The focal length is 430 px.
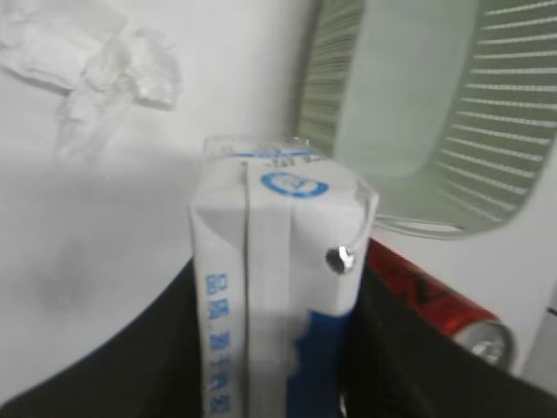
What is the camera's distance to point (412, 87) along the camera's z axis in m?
0.320

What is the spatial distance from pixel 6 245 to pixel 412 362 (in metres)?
0.272

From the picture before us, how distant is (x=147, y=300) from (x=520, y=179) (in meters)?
0.265

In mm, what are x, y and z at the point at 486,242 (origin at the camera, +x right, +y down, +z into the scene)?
(185, 44, 386)

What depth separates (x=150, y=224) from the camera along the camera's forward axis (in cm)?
28.8

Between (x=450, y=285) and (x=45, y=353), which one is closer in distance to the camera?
(x=45, y=353)

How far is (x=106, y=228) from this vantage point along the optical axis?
0.917 feet

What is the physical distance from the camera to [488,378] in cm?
6.3

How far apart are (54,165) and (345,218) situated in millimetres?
236

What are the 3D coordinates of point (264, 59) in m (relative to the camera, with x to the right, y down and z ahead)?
(-0.011, -0.088, 0.284)

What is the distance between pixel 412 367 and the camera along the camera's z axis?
0.066 metres

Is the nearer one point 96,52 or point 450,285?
point 96,52

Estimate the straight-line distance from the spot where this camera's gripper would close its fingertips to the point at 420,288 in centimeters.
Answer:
15.5

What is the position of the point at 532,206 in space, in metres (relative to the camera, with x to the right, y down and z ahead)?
(0.229, 0.013, 0.393)

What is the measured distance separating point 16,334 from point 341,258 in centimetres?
27.8

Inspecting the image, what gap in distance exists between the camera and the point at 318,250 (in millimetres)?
81

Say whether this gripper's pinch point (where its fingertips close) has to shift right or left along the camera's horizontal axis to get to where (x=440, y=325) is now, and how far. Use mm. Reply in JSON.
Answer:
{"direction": "right", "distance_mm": 83}

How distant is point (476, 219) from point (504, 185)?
0.101ft

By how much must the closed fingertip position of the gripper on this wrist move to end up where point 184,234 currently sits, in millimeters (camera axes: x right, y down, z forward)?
(-66, 4, 176)

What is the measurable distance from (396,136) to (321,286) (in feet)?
0.861

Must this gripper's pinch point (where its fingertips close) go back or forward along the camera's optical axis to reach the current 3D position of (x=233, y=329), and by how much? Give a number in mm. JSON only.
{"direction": "back", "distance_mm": 36}

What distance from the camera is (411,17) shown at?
12.03 inches

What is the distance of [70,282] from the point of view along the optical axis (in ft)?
0.921

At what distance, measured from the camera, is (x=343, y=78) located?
0.213m

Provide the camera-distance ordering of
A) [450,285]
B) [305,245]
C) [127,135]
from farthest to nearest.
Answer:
[450,285] > [127,135] > [305,245]

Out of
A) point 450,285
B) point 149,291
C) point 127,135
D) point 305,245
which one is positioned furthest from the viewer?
point 450,285

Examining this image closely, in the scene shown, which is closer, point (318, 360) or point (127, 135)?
point (318, 360)
